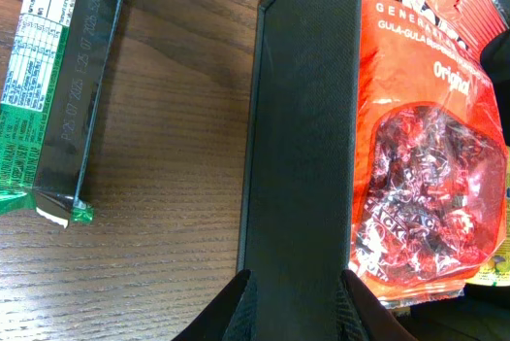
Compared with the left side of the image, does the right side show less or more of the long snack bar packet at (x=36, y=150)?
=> less
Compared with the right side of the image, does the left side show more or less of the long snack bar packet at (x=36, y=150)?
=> more
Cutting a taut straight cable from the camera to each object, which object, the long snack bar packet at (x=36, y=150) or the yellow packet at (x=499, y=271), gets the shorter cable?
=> the long snack bar packet
